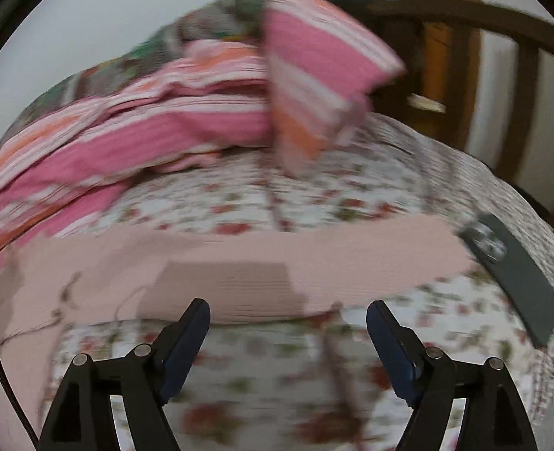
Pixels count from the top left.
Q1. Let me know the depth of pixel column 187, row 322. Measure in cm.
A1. 8.6 cm

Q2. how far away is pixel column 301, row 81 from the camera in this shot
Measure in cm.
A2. 24.7 cm

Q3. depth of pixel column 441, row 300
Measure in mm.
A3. 137 mm

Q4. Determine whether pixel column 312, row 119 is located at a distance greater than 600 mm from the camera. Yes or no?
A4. no

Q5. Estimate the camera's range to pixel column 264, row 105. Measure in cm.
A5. 37.1 cm

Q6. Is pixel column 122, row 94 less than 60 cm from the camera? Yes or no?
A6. yes

